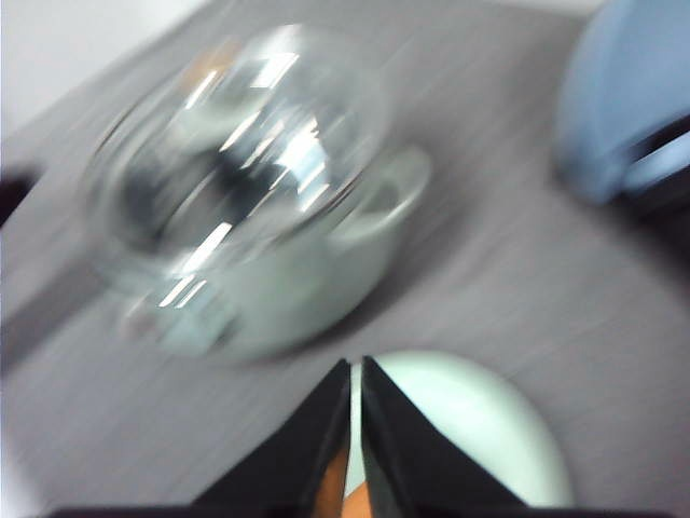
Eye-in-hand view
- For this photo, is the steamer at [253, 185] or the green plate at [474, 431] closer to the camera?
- That would be the green plate.
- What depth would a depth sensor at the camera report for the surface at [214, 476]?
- Its depth is about 36.8 centimeters.
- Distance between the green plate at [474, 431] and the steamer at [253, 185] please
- Somewhere around 31.3 centimeters.
